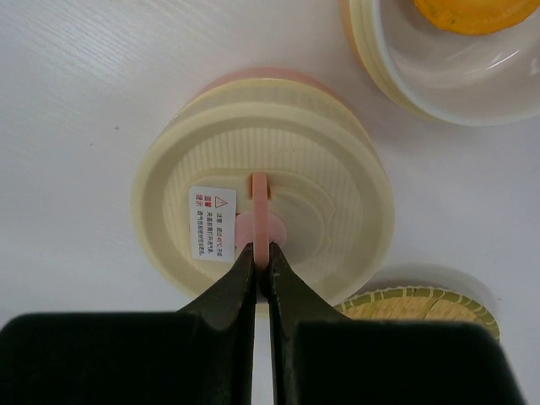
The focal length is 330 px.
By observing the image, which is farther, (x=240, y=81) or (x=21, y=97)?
(x=21, y=97)

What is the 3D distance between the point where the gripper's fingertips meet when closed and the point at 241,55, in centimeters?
10.3

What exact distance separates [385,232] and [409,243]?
0.376 ft

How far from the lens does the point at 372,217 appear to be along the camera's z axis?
14.1 centimetres

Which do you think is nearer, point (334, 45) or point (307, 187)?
point (307, 187)

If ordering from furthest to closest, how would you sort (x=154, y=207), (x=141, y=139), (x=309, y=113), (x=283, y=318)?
(x=141, y=139), (x=154, y=207), (x=309, y=113), (x=283, y=318)

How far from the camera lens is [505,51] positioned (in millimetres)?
158

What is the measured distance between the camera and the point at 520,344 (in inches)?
12.17

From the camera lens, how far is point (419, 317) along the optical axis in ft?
0.898

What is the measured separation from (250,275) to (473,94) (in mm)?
133

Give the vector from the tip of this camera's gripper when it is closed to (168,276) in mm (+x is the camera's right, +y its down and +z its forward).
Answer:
(-46, 15, 13)

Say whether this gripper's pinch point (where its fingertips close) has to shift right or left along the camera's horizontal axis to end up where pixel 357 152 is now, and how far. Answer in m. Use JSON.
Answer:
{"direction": "right", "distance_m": 0.036}

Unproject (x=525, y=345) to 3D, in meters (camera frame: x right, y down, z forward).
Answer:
(0.242, 0.133, 0.310)

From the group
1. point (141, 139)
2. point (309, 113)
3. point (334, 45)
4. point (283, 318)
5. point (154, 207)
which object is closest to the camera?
point (283, 318)

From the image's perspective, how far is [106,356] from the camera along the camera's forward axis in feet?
0.104

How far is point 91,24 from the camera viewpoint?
0.166 metres

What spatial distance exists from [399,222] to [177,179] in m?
0.161

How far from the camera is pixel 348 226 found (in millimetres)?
146

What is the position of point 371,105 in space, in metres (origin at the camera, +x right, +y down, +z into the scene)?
(0.058, -0.057, 0.188)

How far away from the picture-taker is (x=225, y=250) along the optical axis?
0.500 feet

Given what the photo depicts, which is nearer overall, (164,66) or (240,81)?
(240,81)

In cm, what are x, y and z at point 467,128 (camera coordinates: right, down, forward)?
(11.7, -4.6, 19.4)

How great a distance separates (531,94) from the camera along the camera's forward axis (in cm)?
13.9

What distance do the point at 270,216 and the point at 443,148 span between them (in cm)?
12.9

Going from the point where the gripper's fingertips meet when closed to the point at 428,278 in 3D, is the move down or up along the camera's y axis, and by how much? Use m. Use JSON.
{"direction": "down", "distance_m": 0.037}

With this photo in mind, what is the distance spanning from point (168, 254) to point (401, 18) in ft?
0.521

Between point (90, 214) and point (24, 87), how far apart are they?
0.287 ft
